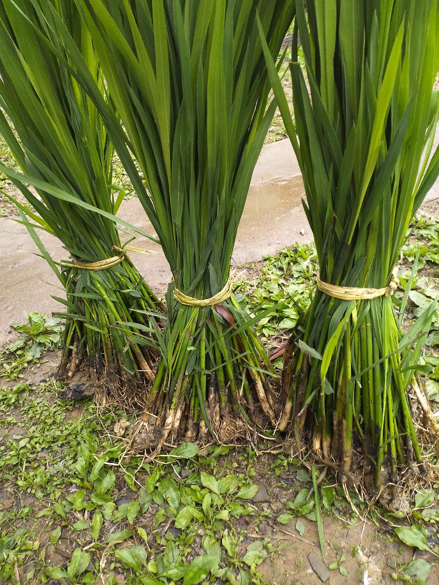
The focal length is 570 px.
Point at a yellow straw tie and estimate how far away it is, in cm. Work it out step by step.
Position in the image: (105, 261)
Opposite edges: (62, 265), (154, 253)
Apparent size = √((154 − 62)² + (265 − 253)²) = 93 px
Actual size ≈ 13.0 cm
Distance = focal length × actual size ÷ apparent size = 570 × 13.0 ÷ 93 = 79.7 cm
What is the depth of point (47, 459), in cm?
79.0
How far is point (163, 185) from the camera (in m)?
0.65
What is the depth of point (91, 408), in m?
0.85
